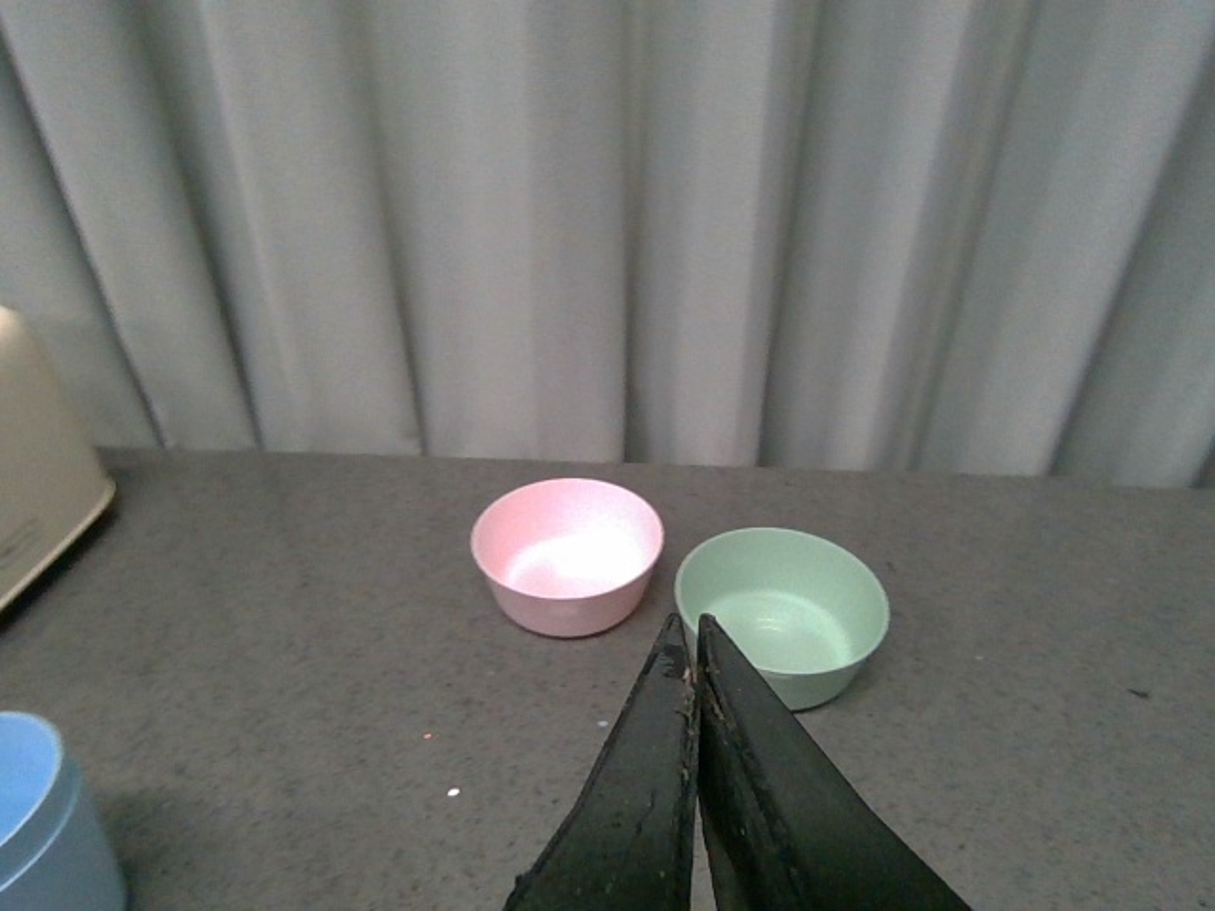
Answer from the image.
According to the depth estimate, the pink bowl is 0.53 m from the camera.
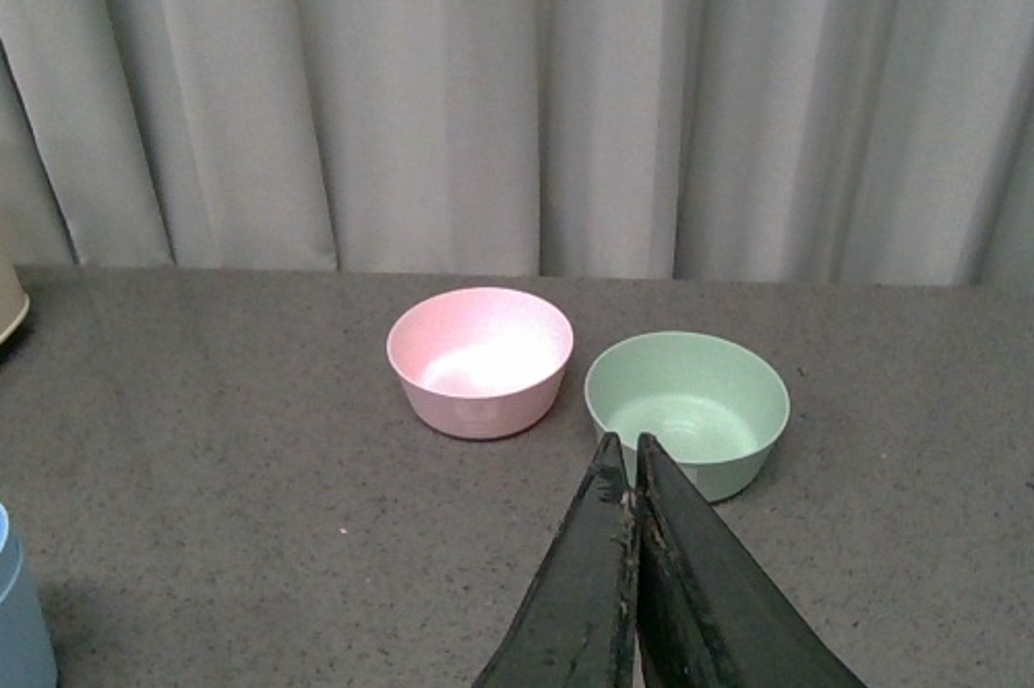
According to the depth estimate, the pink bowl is 0.58 m from the camera.
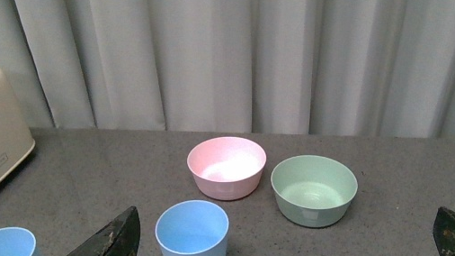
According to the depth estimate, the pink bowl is 0.60 m from the camera.
